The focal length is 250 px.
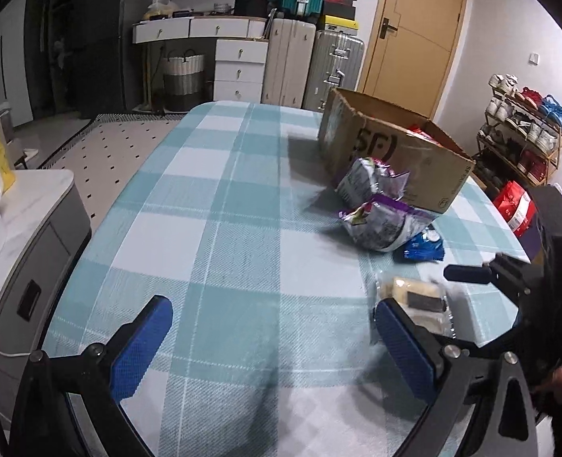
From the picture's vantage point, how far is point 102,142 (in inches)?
56.59

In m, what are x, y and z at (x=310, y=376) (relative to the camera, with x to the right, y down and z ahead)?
(0.026, 0.125, 0.179)

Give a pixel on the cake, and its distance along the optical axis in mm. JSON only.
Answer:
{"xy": [416, 300], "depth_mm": 220}

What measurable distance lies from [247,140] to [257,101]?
1.707 m

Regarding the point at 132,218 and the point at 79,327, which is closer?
the point at 79,327

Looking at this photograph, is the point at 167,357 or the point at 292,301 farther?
the point at 292,301

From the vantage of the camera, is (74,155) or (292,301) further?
(74,155)

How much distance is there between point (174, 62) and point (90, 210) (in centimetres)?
137.6

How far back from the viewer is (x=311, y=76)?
1.747m

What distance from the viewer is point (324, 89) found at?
5.966 feet

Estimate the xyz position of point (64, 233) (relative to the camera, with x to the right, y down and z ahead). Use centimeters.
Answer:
(-53.0, 1.3, 42.5)

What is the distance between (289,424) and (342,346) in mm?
88

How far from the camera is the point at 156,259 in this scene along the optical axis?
0.237 meters

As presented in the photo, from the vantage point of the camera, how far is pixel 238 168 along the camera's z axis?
15.24 inches

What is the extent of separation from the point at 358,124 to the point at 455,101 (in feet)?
9.374

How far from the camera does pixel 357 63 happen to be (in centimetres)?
163.8

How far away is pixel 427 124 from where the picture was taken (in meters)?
0.443

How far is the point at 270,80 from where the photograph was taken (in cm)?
176.5
